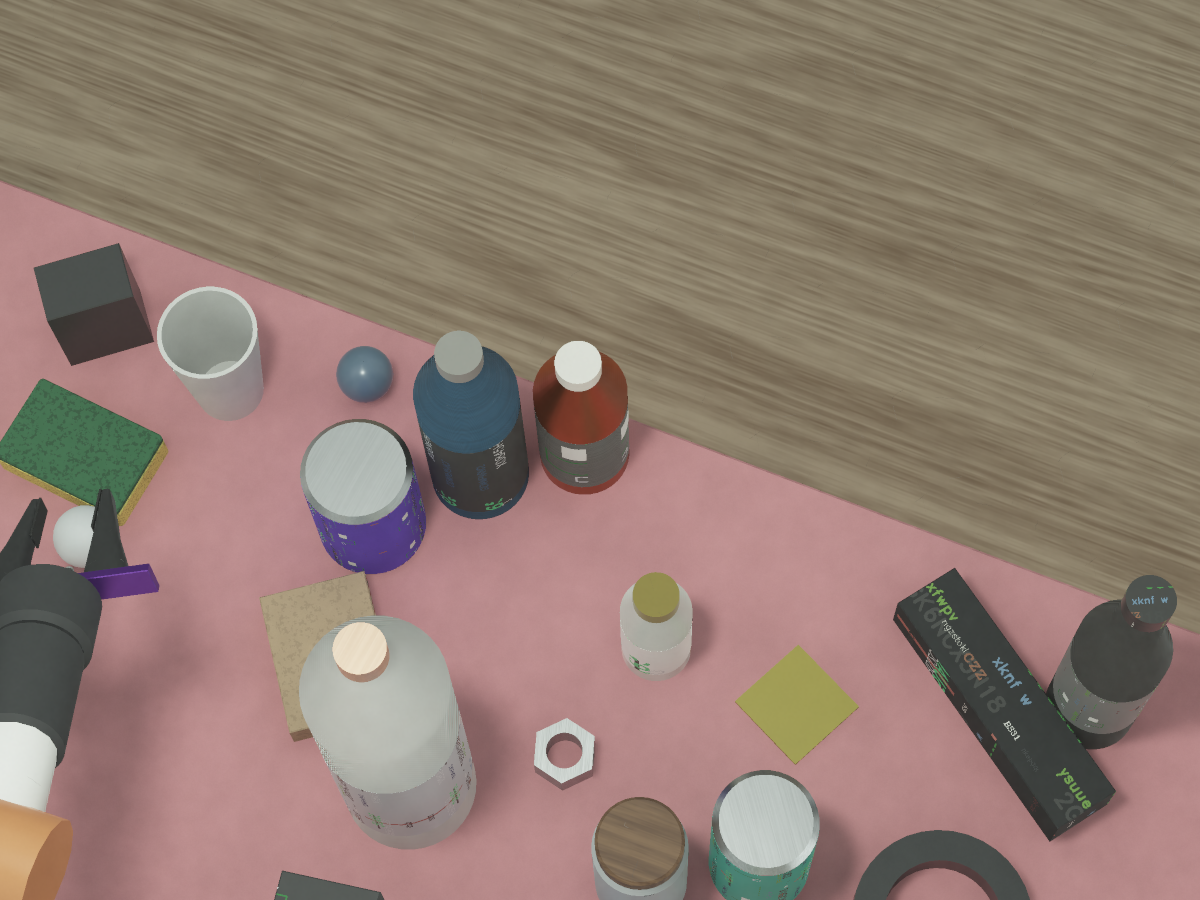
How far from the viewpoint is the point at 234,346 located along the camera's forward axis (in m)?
1.798

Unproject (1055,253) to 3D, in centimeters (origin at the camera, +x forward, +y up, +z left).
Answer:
(276.7, 21.2, -49.1)

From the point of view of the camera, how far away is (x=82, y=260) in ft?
5.792

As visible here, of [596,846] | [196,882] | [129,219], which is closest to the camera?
[596,846]

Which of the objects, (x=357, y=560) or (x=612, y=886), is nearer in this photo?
(x=612, y=886)

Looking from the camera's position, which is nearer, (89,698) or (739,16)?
(89,698)

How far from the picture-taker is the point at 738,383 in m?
2.720

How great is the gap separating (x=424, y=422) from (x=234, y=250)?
120.0 cm

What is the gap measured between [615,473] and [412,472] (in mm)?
161

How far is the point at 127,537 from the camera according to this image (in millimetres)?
1775

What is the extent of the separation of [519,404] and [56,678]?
408 mm

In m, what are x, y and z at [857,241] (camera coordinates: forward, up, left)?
(2.778, 0.226, -0.279)

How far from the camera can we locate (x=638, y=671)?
172.0 cm

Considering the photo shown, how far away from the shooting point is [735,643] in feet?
5.702

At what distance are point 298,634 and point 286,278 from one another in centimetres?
110.8

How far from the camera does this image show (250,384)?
1759 millimetres

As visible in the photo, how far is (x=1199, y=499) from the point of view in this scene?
2662 mm
